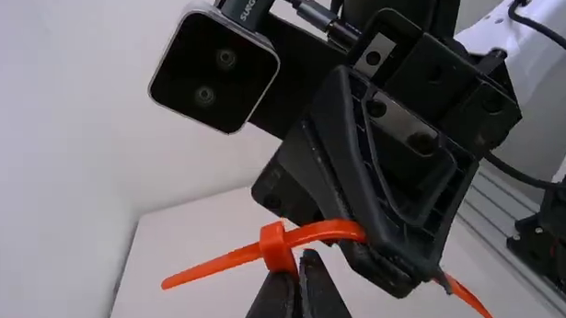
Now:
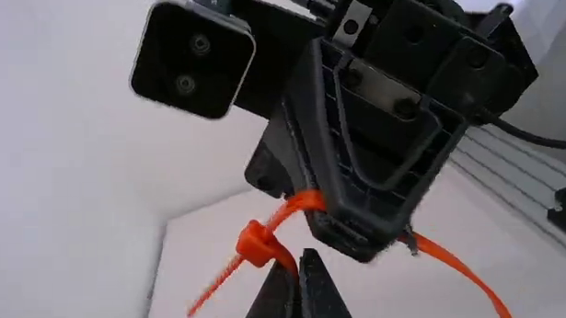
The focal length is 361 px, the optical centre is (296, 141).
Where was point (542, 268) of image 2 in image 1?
[498, 292]
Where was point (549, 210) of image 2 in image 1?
[508, 238]
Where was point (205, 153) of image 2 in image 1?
[187, 151]
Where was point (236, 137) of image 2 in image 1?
[219, 138]
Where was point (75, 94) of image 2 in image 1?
[62, 77]
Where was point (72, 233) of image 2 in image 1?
[45, 218]
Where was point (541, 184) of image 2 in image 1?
[505, 213]
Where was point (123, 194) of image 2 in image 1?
[100, 183]
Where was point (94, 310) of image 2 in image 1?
[59, 297]
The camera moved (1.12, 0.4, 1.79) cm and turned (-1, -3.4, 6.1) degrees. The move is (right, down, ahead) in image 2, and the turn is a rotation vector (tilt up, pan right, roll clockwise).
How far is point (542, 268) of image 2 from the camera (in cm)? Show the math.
Same point in image 1: (498, 292)
Lens distortion: small
Corrected for the turn = (498, 292) rotated by (1, 3.4, -6.1) degrees = (541, 266)
Shift in y = 266 - 268 = -2 px, too small to triangulate
Depth ≈ 50.2 cm
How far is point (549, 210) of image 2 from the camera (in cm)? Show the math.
Same point in image 1: (508, 238)
Lens distortion: small
Corrected for the turn = (508, 238) rotated by (1, 3.4, -6.1) degrees = (546, 210)
Shift in x = 546 - 549 = -3 px, too small to triangulate
Depth ≈ 53.1 cm
